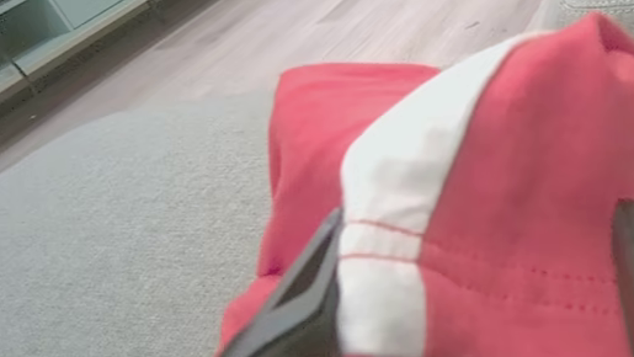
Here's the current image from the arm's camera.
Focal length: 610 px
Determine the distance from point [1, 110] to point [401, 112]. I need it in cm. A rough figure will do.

244 cm

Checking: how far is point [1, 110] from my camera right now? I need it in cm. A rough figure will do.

231 cm

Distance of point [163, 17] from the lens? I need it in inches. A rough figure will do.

101 in

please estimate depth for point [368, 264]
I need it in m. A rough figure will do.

0.09 m

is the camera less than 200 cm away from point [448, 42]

yes

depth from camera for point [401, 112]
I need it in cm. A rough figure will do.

10 cm

